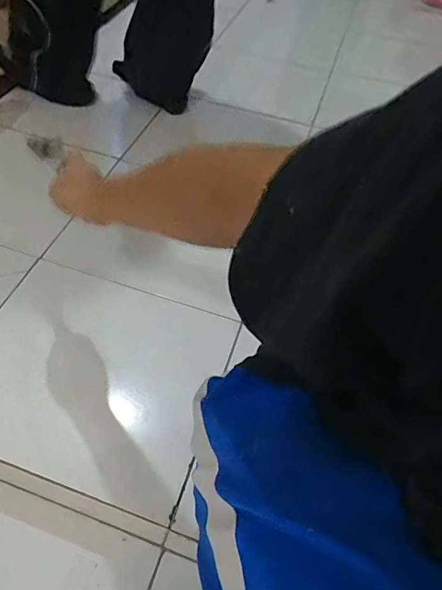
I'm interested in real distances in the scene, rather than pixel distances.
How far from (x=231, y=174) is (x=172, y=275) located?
0.536 m

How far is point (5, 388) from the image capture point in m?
0.606

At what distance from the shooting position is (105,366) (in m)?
0.678

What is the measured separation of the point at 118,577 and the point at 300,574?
433mm

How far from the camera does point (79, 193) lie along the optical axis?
1.776 feet

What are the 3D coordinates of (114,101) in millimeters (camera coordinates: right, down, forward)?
(-343, -559, 1476)

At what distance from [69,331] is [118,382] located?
133mm

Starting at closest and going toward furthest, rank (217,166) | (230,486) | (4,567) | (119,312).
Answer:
(230,486), (217,166), (4,567), (119,312)

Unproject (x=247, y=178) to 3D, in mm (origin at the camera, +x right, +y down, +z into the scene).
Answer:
(15, -81, 375)

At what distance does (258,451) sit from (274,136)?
53.33 inches

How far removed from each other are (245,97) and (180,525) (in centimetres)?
176.6

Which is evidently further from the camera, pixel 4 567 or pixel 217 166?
pixel 4 567

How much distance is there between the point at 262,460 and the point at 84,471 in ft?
1.204

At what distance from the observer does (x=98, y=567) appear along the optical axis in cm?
51.3

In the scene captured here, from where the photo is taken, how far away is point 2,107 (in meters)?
1.245

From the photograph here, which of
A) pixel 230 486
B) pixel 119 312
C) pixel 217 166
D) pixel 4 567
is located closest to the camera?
pixel 230 486

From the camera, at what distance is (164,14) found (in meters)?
1.501

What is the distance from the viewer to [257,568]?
0.225m

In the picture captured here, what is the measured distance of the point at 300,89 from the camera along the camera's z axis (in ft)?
6.340

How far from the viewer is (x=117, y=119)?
147.2cm

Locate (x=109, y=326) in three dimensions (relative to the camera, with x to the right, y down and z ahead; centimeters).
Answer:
(-19.2, 5.6, 72.9)

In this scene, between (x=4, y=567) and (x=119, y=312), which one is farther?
(x=119, y=312)
